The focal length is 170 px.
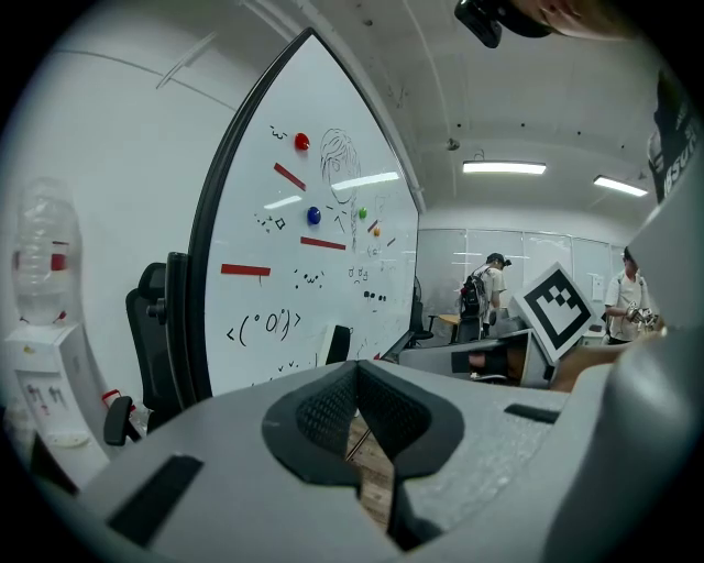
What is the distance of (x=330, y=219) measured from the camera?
312 millimetres

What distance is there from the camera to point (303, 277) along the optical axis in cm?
26.5

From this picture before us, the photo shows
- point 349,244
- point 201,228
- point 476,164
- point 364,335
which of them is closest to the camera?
point 201,228

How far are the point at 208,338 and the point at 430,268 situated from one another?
330.4 centimetres

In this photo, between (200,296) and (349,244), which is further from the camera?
(349,244)

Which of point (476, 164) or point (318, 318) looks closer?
point (318, 318)

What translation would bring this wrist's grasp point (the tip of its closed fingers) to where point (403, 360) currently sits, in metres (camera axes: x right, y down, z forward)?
(0.041, 0.024, 0.038)

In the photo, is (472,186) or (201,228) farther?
(472,186)

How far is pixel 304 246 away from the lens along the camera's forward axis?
0.856 ft

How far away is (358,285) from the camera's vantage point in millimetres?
430

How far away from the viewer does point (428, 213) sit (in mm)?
3053

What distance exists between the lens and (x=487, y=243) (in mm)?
2513

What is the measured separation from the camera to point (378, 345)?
23.98 inches

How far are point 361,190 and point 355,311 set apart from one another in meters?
0.319

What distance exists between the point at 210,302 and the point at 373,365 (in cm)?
17.6

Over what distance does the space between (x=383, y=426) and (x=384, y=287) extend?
0.544 m

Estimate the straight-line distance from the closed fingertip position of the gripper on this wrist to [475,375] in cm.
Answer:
10.0

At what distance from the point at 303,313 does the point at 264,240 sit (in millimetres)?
135

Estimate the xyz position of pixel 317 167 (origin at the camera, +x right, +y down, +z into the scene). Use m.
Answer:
(-0.064, -0.203, 0.263)

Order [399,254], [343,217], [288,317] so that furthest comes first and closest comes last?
1. [399,254]
2. [343,217]
3. [288,317]

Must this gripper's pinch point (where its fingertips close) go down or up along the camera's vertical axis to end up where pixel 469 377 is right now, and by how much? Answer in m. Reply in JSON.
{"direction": "down", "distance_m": 0.029}

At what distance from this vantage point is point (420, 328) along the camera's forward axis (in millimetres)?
2484

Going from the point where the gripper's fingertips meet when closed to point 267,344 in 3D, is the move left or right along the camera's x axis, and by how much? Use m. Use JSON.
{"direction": "left", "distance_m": 0.129}

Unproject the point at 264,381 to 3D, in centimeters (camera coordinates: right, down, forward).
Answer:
(-13.1, 15.0, 20.8)

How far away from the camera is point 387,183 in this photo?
0.567 m

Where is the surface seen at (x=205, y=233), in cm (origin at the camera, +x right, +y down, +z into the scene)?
(-15.2, -4.8, 13.5)

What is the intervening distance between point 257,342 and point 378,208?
0.491m
